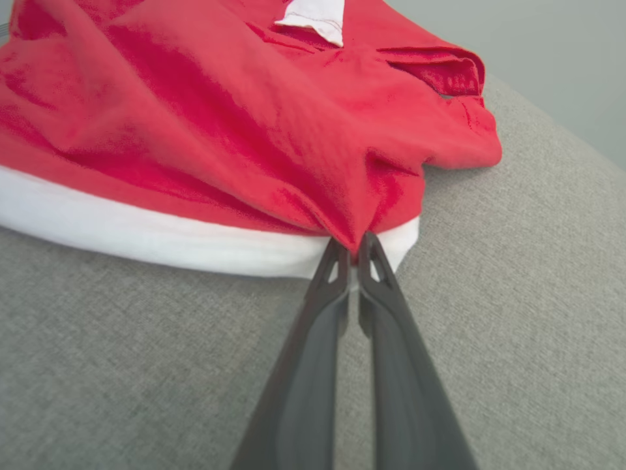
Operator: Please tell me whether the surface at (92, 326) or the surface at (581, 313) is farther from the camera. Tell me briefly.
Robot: I'd go with the surface at (581, 313).
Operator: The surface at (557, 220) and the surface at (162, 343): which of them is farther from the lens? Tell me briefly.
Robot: Farther: the surface at (557, 220)
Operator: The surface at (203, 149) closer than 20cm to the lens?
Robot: Yes.
